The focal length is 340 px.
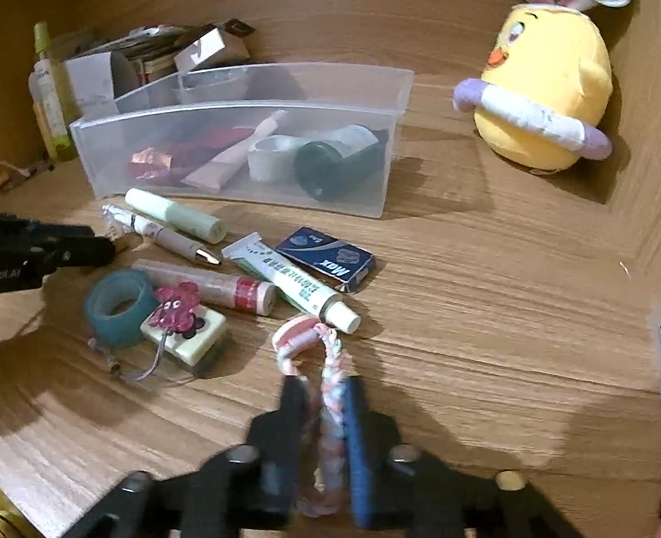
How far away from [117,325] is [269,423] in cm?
9.4

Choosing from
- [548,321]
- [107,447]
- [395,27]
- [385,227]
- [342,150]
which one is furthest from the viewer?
[395,27]

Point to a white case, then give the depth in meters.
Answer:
[196,345], 0.126 meters

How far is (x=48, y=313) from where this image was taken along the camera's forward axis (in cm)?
15.9

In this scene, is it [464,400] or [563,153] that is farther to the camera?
[563,153]

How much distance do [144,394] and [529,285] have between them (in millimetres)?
206

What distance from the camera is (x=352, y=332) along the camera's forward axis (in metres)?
0.145

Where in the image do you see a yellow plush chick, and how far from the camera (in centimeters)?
(545, 95), 21.2 centimeters

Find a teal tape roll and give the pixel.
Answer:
[118, 307]

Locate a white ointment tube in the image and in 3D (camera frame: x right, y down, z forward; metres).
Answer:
(291, 282), at (-0.018, 0.006, 0.156)

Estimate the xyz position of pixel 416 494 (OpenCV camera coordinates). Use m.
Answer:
(0.019, 0.047, 0.061)

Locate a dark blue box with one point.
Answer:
[327,259]

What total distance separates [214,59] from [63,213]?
0.835 ft

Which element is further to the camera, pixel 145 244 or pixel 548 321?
pixel 145 244

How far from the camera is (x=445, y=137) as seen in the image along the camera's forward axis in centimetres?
34.3

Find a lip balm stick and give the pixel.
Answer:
(213, 284)

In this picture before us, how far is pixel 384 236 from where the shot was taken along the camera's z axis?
0.205 m

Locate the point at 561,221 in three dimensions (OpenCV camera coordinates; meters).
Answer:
(0.182, -0.042, 0.227)

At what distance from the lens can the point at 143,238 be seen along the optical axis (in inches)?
8.24

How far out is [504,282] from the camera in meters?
0.176

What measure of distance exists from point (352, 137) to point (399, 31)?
28.0 cm

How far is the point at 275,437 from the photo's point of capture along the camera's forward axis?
8.2 cm

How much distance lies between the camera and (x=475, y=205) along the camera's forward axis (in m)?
0.235
